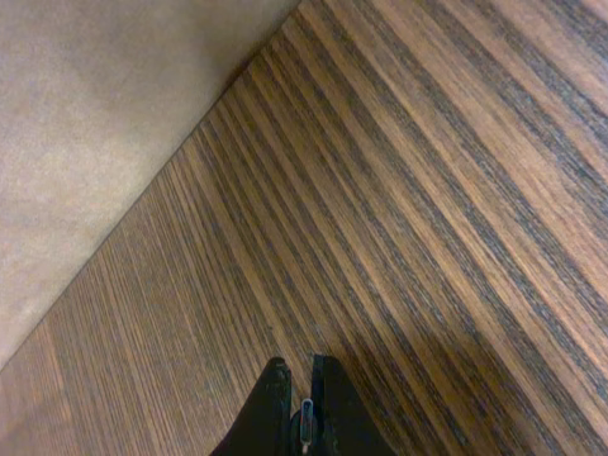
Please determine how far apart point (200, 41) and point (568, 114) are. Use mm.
The 3D distance between point (200, 41) and point (568, 114) comes to 85 mm.
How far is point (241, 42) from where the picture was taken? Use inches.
The distance from the camera to point (241, 42) is 4.4 in.
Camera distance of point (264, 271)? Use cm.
From where the picture was taken, point (264, 271) is about 11.1 cm away.
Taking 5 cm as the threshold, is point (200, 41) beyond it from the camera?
yes
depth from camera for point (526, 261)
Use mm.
Point (526, 261) appears at a camera distance of 74 mm.
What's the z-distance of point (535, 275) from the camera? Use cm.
Point (535, 275) sits 7.3 cm from the camera.
